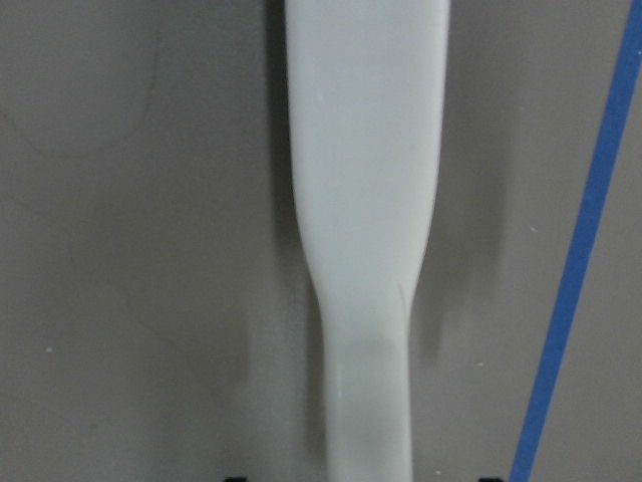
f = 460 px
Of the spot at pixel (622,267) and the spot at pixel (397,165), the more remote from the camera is the spot at pixel (622,267).
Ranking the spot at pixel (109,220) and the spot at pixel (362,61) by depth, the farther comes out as the spot at pixel (109,220).
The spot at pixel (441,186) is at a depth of 177 mm.
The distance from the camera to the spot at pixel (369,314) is 153 mm.
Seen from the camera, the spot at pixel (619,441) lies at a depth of 221 mm.
